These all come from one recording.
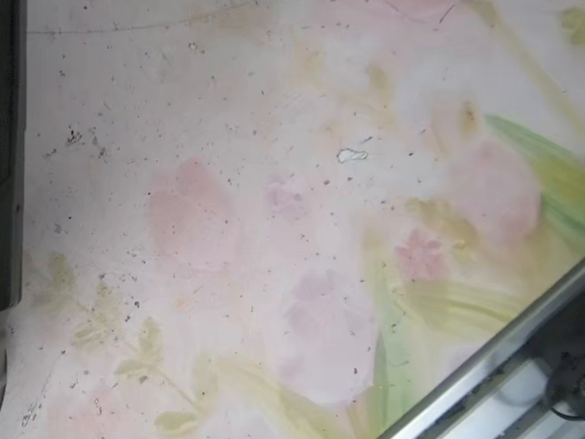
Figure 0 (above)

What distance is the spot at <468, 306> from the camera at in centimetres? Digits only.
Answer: 31.5
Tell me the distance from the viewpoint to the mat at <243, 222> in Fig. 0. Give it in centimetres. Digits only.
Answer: 27.8
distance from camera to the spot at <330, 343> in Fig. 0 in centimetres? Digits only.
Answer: 28.7
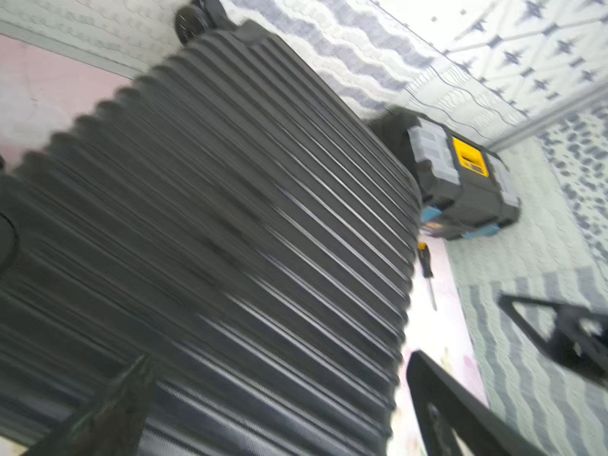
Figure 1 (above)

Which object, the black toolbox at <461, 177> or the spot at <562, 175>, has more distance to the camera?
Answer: spot at <562, 175>
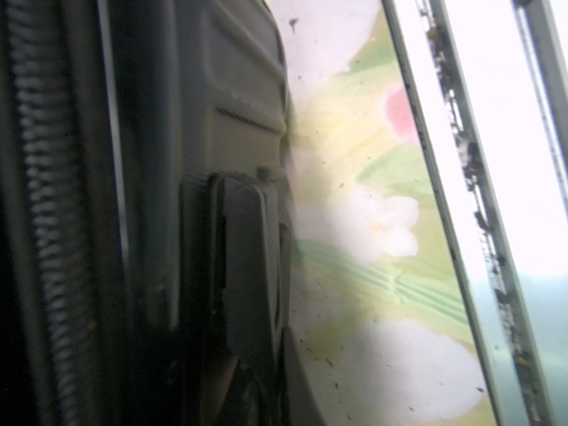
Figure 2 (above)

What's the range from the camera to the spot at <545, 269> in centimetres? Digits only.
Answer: 11.5
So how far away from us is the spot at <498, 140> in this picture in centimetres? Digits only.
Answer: 11.4
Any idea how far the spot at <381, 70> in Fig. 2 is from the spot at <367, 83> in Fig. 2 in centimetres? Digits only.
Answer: 0.8
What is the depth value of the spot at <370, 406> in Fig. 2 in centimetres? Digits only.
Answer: 15.8
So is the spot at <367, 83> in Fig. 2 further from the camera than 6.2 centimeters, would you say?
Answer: Yes.
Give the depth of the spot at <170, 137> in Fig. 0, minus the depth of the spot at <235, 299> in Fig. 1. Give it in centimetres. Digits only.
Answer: 8.7
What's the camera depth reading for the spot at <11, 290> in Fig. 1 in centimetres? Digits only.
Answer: 11.9
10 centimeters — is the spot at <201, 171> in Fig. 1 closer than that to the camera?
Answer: No.
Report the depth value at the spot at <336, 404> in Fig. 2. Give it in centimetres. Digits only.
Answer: 16.8
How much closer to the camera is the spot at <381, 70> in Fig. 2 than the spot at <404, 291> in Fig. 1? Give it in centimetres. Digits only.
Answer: 16.2
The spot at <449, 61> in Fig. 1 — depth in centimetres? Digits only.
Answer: 49.7
